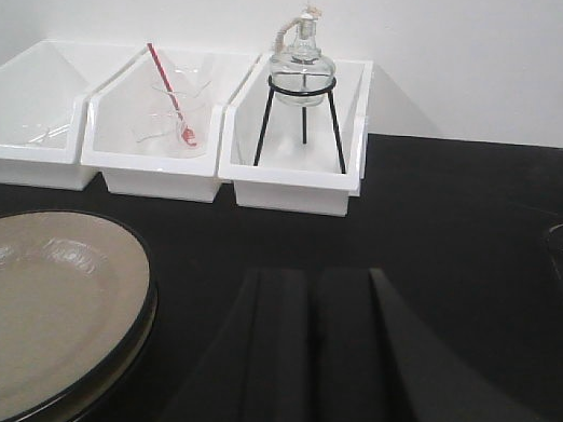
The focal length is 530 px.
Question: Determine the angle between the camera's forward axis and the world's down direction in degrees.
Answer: 53°.

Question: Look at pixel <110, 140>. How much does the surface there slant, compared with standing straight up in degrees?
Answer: 18°.

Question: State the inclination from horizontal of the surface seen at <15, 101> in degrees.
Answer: 82°.

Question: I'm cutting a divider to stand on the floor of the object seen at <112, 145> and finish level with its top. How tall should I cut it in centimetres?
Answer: 10.5 centimetres.

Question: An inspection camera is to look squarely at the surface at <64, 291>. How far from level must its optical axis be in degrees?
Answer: 85°.

